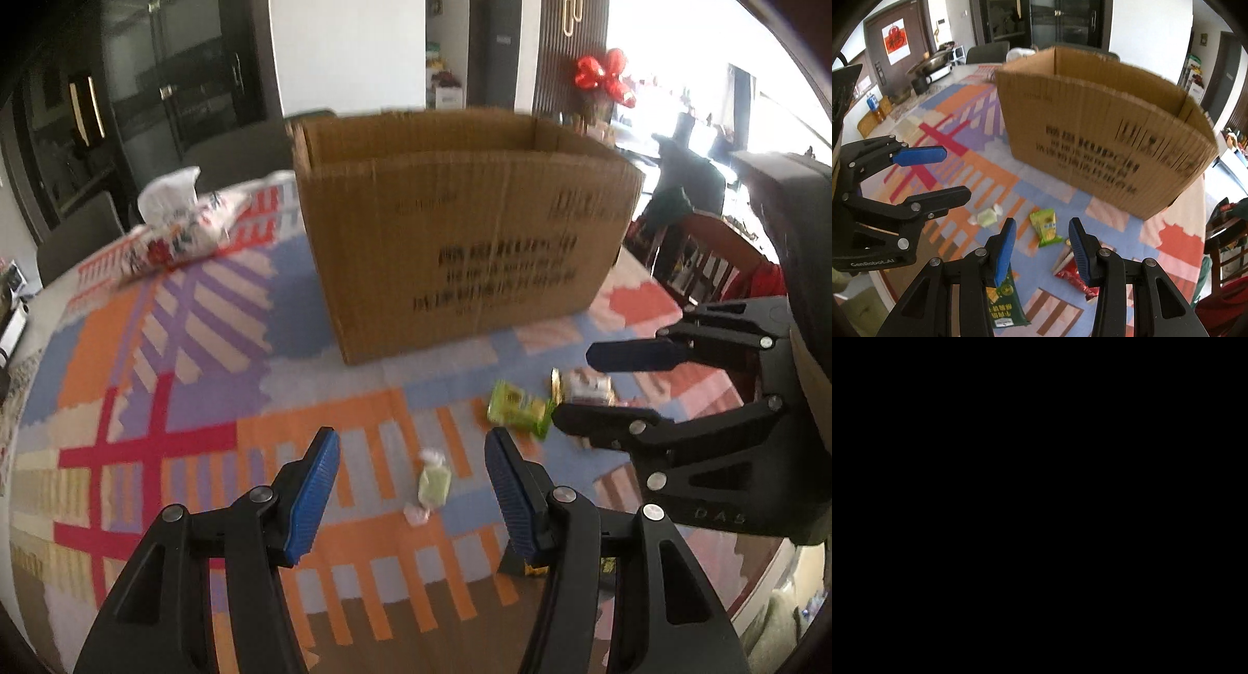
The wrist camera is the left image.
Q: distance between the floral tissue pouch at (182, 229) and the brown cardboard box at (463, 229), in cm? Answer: 35.4
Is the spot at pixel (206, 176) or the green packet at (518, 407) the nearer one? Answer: green packet at (518, 407)
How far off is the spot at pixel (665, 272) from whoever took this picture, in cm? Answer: 45.8
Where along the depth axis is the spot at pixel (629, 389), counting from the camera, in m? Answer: 0.219
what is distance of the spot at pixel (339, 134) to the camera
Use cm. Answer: 21.2
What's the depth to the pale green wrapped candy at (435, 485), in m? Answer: 0.174
